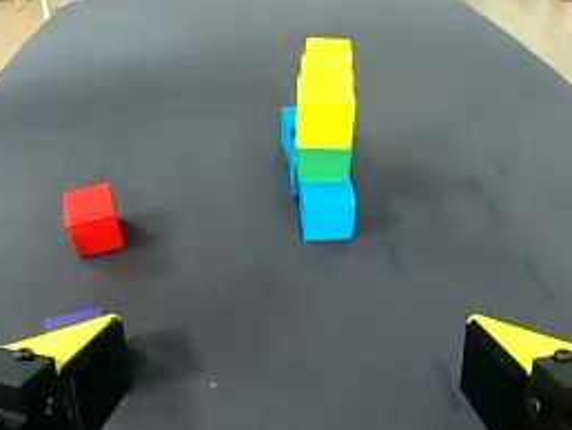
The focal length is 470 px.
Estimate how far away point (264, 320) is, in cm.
23.3
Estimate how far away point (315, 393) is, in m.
0.200
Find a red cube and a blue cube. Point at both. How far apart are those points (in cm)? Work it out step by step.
Red cube: at (92, 220), depth ≈ 24.6 cm
Blue cube: at (329, 202), depth ≈ 27.0 cm
Gap across the image ≈ 13.6 cm
Depth gap = 27.0 − 24.6 = 2.4 cm
Distance = √(gap across the image² + depth gap²) = √(13.6² + 2.4²) = 13.8 cm
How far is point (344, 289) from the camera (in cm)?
25.2
